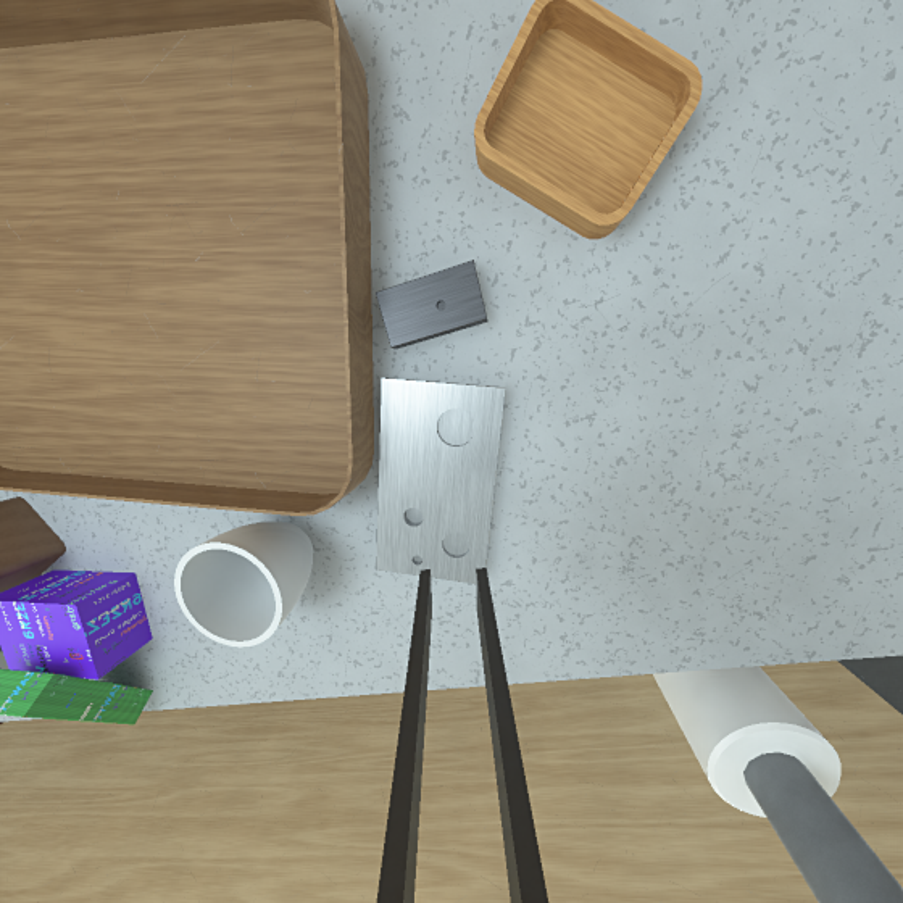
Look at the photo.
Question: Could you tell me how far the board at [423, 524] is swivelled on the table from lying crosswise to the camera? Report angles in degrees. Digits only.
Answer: 86

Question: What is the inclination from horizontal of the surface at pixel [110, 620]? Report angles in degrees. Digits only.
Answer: 90

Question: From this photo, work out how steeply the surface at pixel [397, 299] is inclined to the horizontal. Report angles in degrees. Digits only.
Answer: 0

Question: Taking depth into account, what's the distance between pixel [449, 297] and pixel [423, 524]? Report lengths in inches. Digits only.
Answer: 6

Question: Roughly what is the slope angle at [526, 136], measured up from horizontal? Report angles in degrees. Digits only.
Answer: 0

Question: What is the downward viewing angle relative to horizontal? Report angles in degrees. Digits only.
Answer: 76

